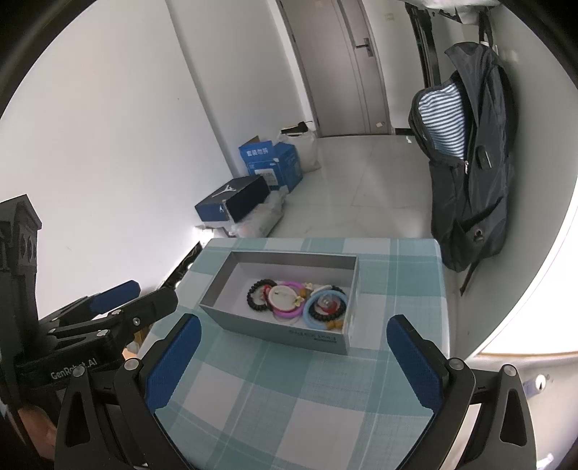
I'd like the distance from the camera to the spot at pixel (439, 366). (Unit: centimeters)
Looks like 6.0 centimeters.

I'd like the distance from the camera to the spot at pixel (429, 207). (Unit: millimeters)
Roughly 1003 millimeters.

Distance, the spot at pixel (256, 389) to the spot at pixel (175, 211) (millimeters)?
Roughly 1058 millimeters in a straight line.

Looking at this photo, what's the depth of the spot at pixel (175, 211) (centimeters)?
That's 102.8 centimeters.

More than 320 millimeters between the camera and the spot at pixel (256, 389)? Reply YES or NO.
NO

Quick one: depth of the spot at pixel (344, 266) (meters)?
It's about 0.264 meters away.

